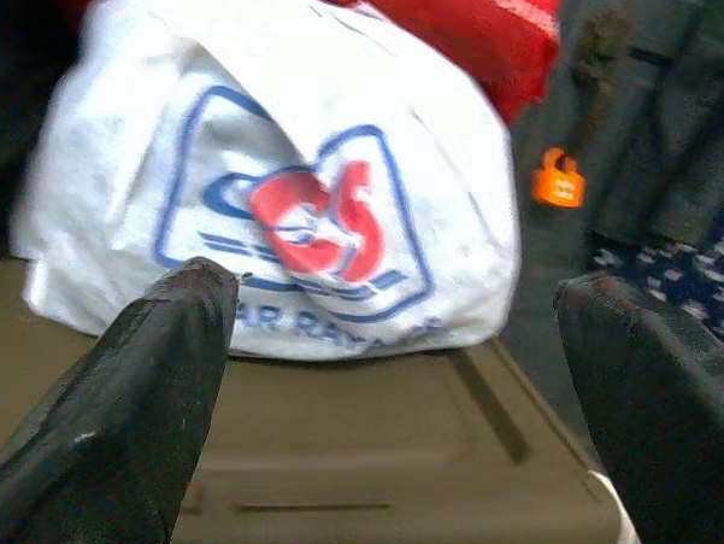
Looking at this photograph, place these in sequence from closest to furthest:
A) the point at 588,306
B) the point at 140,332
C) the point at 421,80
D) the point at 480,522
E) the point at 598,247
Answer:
the point at 140,332 < the point at 588,306 < the point at 480,522 < the point at 421,80 < the point at 598,247

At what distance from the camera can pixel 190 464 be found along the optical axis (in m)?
0.079

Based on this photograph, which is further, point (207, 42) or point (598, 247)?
point (598, 247)

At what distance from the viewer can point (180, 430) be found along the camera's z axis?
2.85 inches

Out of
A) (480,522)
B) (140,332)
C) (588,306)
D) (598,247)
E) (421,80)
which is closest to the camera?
(140,332)

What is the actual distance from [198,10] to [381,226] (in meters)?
0.142

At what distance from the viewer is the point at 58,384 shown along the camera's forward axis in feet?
0.202

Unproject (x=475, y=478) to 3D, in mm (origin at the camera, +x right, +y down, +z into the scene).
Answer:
(57, 105, 250)

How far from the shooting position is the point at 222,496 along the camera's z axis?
0.202m

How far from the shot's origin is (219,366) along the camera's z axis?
0.093 meters

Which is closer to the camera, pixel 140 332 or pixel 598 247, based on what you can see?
pixel 140 332

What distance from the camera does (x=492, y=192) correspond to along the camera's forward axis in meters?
0.300

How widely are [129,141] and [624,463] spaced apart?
0.231m

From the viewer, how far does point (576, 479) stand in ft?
0.833

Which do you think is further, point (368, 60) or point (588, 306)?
point (368, 60)

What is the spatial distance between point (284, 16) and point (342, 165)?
0.092 m

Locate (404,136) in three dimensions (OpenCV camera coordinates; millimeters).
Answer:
(22, -70, 255)

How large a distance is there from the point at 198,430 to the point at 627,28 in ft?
2.448

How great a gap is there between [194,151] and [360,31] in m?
0.120

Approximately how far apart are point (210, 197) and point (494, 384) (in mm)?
209

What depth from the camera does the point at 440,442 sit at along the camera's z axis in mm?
270

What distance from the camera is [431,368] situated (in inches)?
12.93

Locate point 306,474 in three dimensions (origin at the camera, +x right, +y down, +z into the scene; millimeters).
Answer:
(-25, 93, 224)
